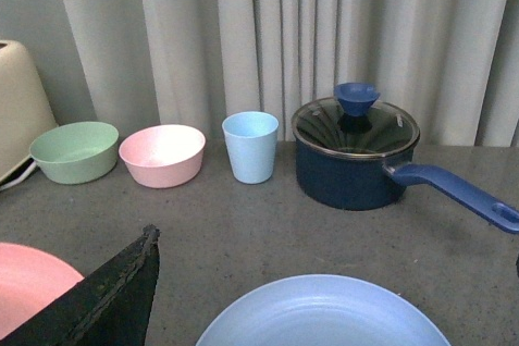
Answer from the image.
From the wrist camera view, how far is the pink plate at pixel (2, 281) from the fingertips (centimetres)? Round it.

About 43 cm from the pink plate at pixel (2, 281).

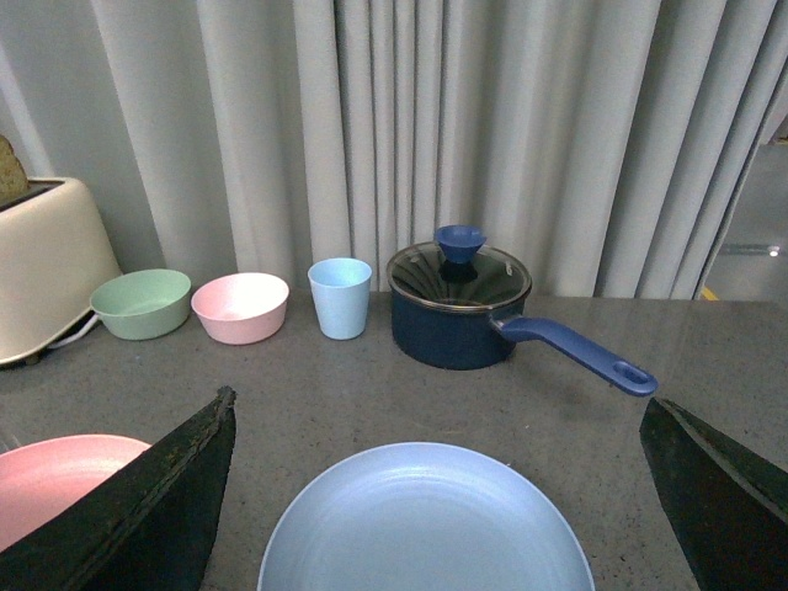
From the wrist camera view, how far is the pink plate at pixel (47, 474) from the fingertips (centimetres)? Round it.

About 43 cm from the pink plate at pixel (47, 474).

